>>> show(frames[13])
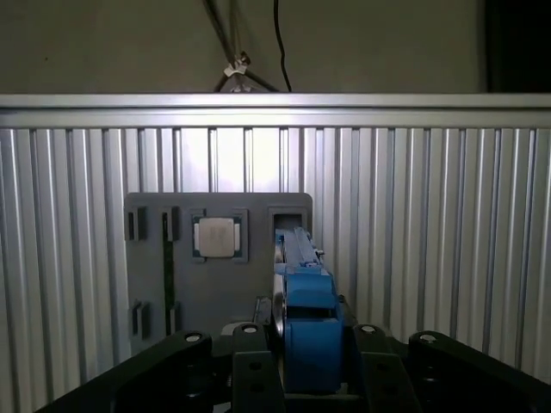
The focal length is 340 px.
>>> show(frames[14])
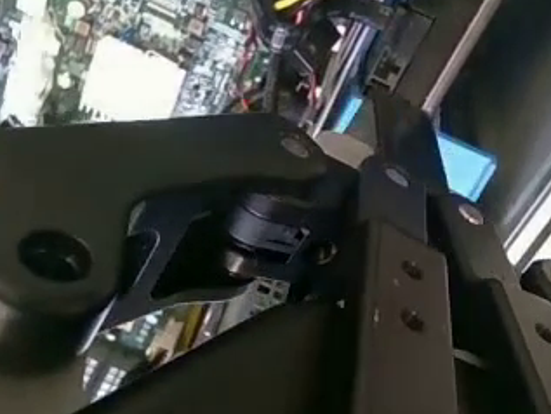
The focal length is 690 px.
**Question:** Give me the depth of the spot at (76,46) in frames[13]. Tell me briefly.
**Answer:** 45 in from the camera.

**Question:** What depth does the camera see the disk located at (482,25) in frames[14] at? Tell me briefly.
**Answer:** Maybe 7 in.

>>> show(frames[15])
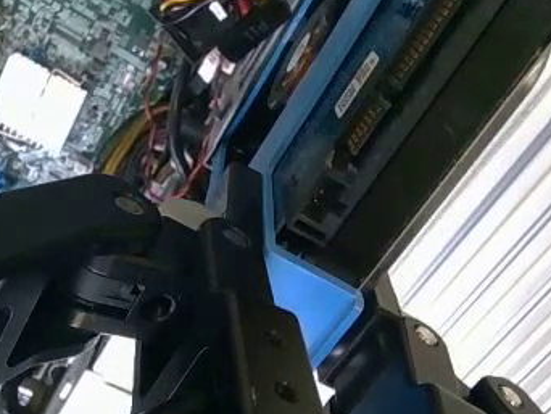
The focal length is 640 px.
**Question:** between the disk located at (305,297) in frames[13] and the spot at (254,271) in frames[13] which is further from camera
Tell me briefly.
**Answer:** I think the spot at (254,271) in frames[13].

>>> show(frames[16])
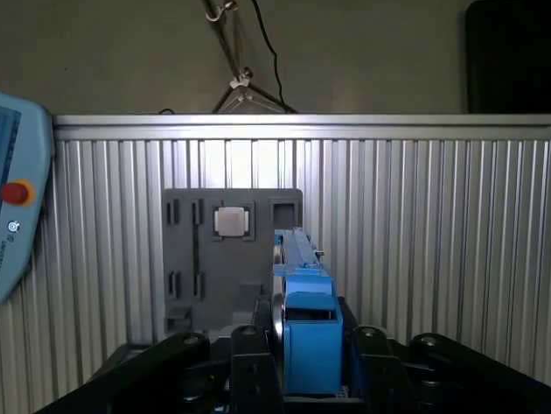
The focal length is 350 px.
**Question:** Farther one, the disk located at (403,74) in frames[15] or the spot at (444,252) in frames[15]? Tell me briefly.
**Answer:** The farther one is the spot at (444,252) in frames[15].

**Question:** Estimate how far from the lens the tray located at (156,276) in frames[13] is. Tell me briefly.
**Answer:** About 15 in from the camera.

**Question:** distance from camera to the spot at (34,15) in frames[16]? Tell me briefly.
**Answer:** The spot at (34,15) in frames[16] sits about 50 in away.

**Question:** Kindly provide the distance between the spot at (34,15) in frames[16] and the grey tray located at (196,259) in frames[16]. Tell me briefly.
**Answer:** That's roughly 53 in.

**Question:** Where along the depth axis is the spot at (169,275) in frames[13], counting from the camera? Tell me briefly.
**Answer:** 14 in, roughly.

